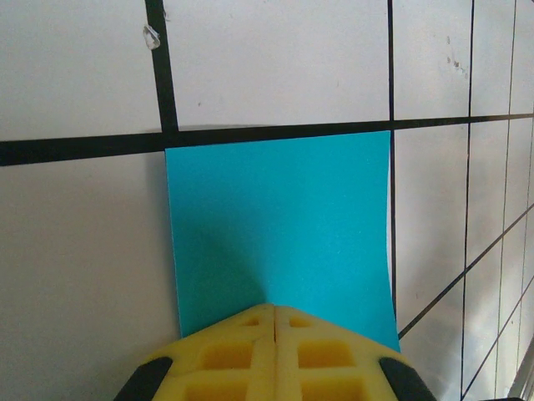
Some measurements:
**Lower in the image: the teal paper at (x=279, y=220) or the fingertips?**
The fingertips.

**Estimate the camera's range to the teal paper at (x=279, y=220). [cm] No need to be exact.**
Approximately 10 cm.

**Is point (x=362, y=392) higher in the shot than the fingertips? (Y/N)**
N.

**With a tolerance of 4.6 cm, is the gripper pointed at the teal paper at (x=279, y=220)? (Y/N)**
Y

